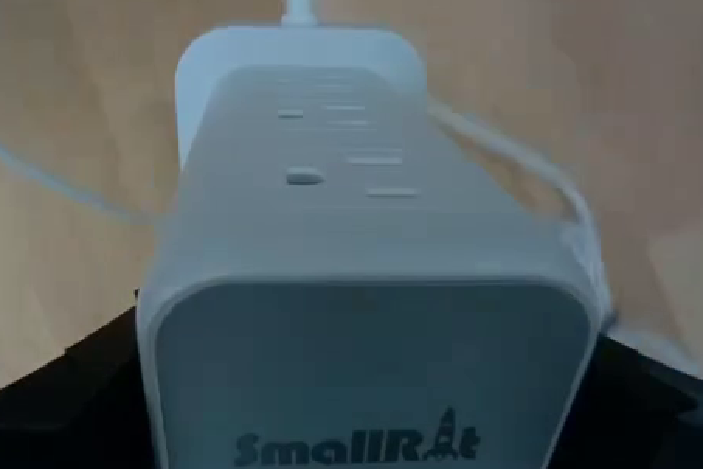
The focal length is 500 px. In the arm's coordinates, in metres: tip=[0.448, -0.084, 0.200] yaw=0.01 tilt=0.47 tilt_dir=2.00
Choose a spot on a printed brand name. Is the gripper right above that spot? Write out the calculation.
Printed brand name: pixel (356, 444)
Where the gripper would land: (327, 311)
Error right in the picture ≈ 0.009 m
Error up in the picture ≈ -0.015 m
Picture right, in the arm's axes = (cos(yaw), sin(yaw)) = (cos(0.01), sin(0.01)) = (1.000, 0.010)
Picture up, in the arm's axes = (-sin(yaw), cos(yaw)) = (-0.010, 1.000)
Move = error right * picture right + error up * picture up = 0.009 * (1.000, 0.010) + (-0.015) * (-0.010, 1.000) = (0.009, -0.015) m
Goal = tip + move = (0.448, -0.084) + (0.009, -0.015) = (0.457, -0.099) m
Length of the move = sqrt(0.009^2 + (-0.015)^2) = 0.017 m
Lined up (within 0.02 m)? 0.017 < 0.02, so yes
